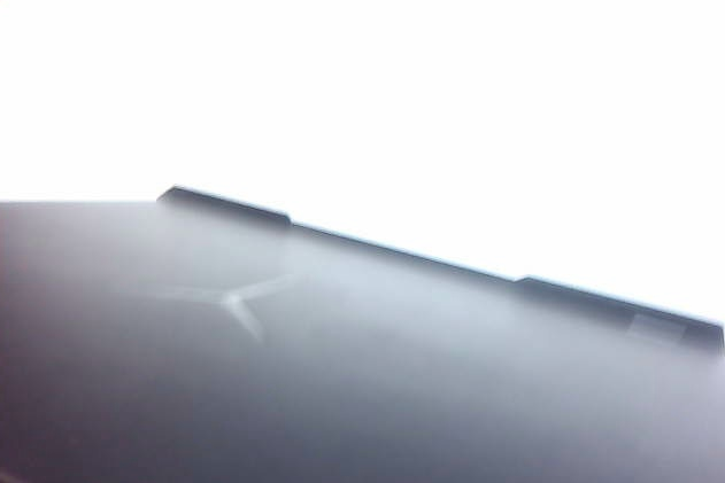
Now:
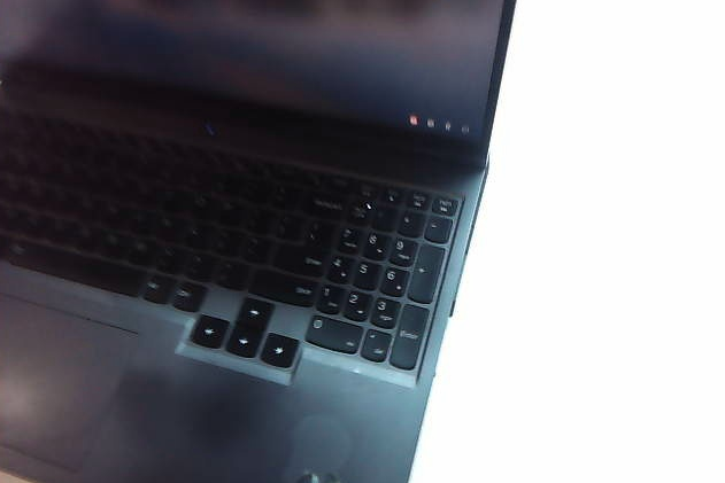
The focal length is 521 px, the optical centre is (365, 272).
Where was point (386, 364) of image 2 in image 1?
out of view
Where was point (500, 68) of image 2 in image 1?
out of view
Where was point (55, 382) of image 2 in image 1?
out of view
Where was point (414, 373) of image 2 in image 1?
out of view
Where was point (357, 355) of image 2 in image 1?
out of view
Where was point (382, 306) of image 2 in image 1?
out of view
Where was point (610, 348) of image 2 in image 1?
out of view
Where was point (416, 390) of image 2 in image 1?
out of view
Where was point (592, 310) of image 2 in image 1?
out of view
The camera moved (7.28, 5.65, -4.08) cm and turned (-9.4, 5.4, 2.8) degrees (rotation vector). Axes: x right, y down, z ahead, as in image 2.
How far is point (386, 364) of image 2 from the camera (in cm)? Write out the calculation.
In image 1: out of view, so can't triangulate
Depth by eye ≈ 27.1 cm
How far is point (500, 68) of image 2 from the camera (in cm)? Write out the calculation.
In image 1: out of view, so can't triangulate
Depth by eye ≈ 24.6 cm
